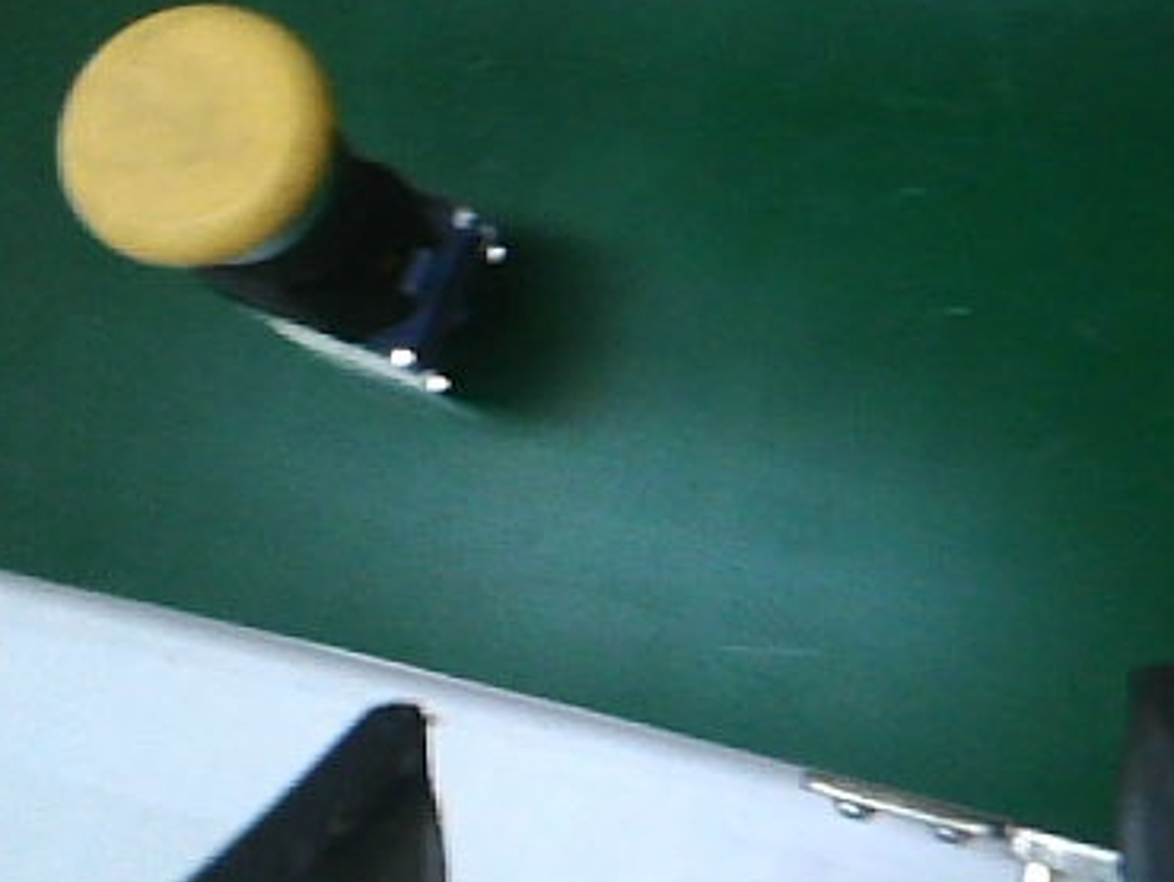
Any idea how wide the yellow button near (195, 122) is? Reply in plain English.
0.035 m wide.
